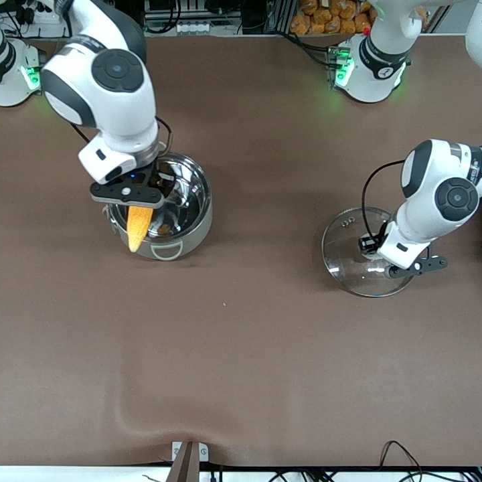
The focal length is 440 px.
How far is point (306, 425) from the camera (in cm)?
96.9
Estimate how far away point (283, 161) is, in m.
1.191
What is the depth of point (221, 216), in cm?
114.6
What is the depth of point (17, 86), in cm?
124.2
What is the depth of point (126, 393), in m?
0.994
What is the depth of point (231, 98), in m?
1.264
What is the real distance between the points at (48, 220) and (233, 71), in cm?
67.9
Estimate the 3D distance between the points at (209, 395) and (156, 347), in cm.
16.2
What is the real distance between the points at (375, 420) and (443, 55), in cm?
106.7
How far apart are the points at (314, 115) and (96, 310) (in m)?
0.804
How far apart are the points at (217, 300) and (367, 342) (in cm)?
36.0
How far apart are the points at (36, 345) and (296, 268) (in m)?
0.655
